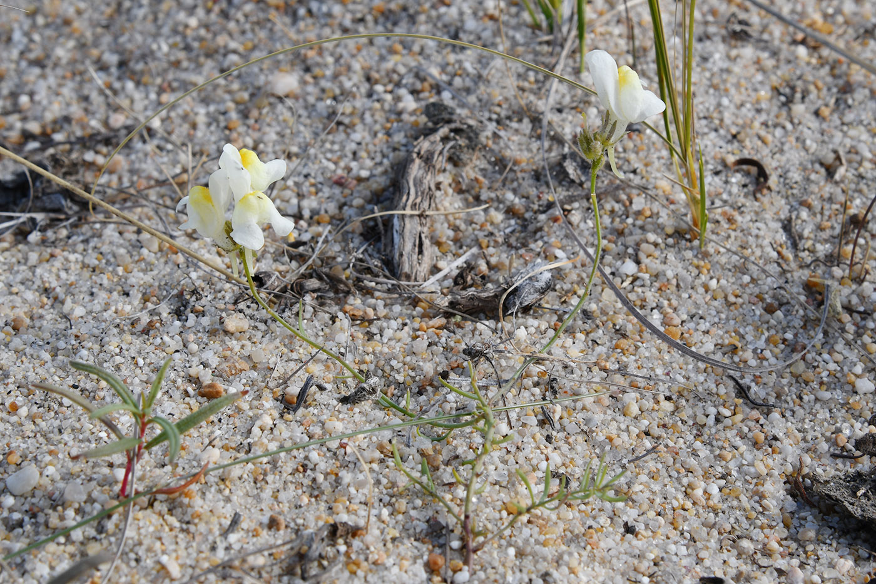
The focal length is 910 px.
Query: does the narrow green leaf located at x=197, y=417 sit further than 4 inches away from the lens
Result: Yes.
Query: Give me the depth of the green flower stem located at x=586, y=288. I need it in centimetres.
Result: Looks like 18.5 centimetres.
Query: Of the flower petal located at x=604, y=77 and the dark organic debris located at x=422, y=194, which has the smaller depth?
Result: The flower petal is closest.
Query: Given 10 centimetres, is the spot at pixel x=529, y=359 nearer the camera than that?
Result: No.
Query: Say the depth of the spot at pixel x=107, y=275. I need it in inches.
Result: Depth: 8.3 inches.
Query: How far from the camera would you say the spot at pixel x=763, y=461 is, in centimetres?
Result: The depth is 18.6 centimetres.
